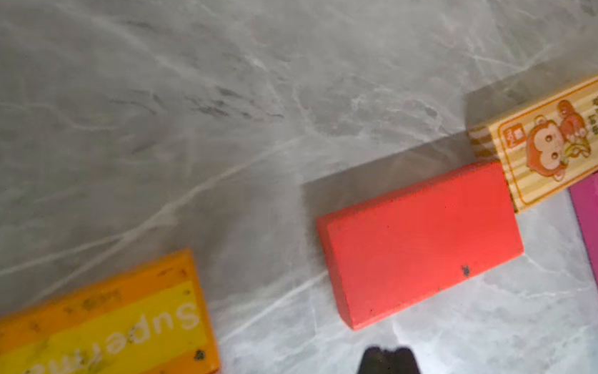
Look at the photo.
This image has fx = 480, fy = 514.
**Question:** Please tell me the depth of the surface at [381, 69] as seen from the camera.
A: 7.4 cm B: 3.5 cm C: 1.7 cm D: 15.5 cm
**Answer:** D

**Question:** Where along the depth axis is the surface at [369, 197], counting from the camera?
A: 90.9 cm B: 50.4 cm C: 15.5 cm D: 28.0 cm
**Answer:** C

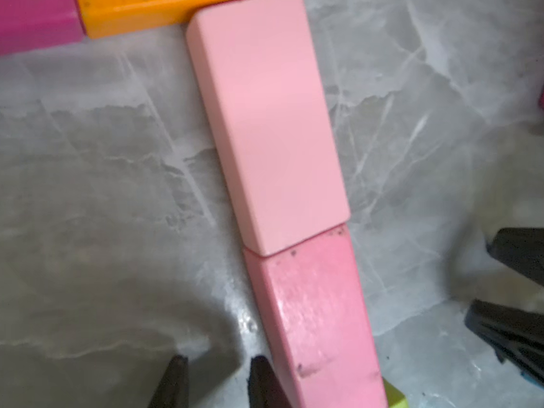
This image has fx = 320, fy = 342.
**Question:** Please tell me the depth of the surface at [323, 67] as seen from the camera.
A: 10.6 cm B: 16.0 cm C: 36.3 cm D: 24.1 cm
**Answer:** A

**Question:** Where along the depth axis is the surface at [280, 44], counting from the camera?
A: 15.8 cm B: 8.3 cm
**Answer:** B

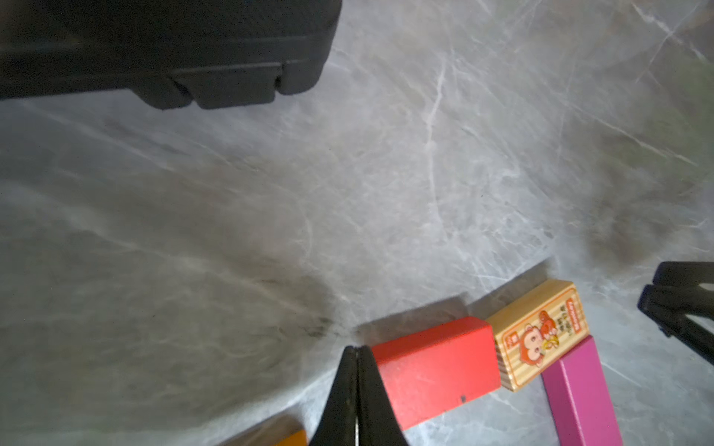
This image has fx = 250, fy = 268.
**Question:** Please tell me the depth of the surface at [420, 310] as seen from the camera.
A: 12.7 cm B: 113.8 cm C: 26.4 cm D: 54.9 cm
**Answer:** A

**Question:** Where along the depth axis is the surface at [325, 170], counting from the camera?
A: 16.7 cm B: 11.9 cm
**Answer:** B

